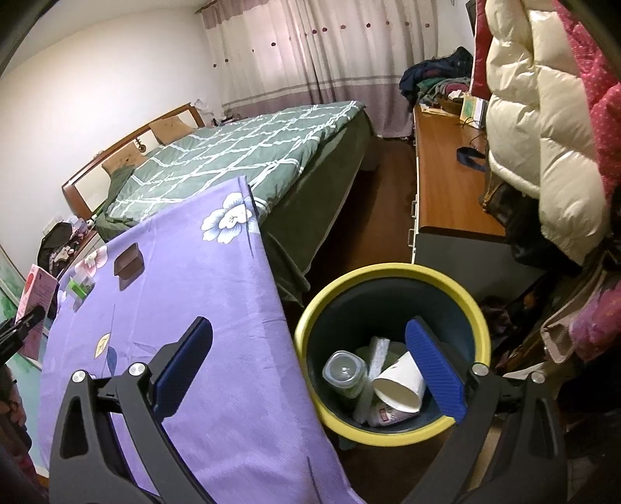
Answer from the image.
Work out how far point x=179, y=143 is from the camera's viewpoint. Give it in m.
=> 2.041 metres
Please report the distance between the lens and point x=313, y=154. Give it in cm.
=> 104.2 centimetres
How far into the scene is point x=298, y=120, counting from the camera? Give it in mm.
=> 1568 millimetres
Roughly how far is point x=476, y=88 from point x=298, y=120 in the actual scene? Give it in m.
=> 1.432 metres
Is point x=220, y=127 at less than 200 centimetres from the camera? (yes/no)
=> no
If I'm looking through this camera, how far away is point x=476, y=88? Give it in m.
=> 0.352 metres
